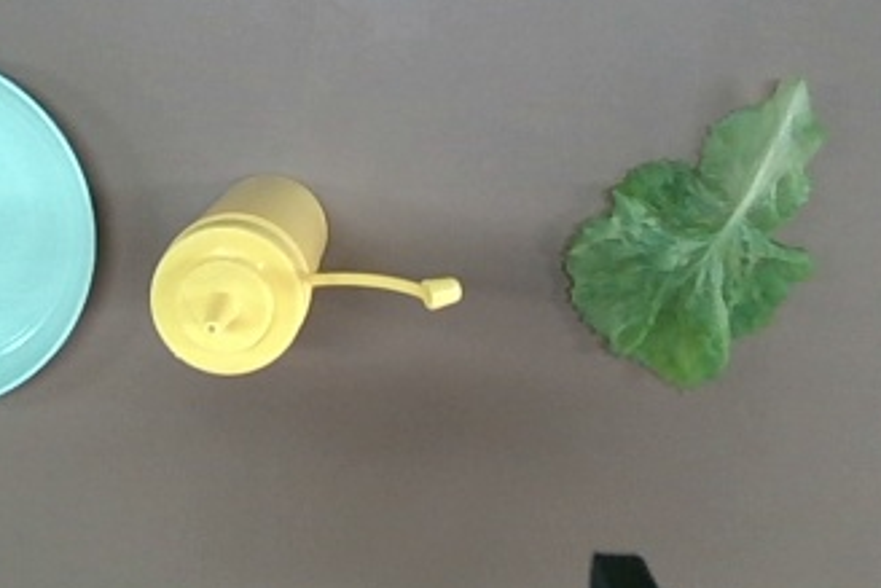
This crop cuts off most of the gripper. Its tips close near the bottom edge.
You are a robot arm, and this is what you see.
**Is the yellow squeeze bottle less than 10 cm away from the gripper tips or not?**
No

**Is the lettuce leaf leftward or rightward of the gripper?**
The lettuce leaf? right.

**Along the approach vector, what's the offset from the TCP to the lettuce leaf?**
Approximately 39.1 cm.

